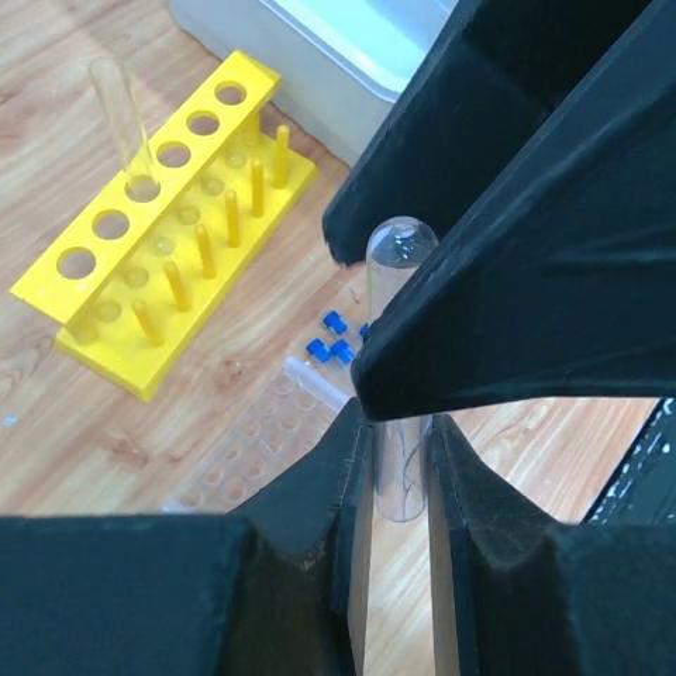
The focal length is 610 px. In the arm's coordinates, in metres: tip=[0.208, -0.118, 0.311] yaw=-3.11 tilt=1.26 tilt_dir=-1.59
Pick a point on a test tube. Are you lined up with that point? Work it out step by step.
Test tube: at (106, 71)
Where the gripper would land if lowered straight down: (402, 419)
Error right in the picture ≈ -0.136 m
Error up in the picture ≈ 0.194 m
Picture right, in the arm's axes = (cos(yaw), sin(yaw)) = (cos(-3.11), sin(-3.11)) = (-1.000, -0.032)
Picture up, in the arm's axes = (-sin(yaw), cos(yaw)) = (0.032, -1.000)
Move = error right × picture right + error up × picture up = -0.136 × (-1.000, -0.032) + 0.194 × (0.032, -1.000) = (0.142, -0.190) m
Goal = tip + move = (0.208, -0.118) + (0.142, -0.190) = (0.350, -0.308) m
Distance to move = √(0.142² + (-0.190)²) = 0.237 m
Lined up (within 0.02 m)? 0.237 ≥ 0.02, so no
